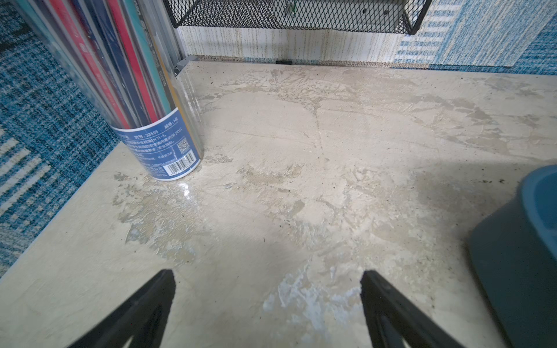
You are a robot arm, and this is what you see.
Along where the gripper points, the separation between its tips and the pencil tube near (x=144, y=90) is 10 centimeters.
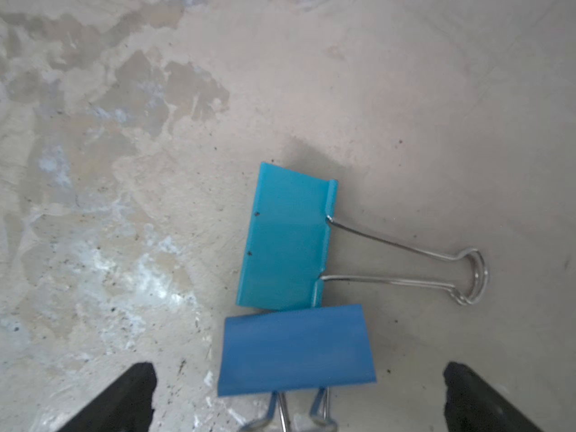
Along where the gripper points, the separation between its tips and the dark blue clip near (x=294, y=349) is 1 centimeter.
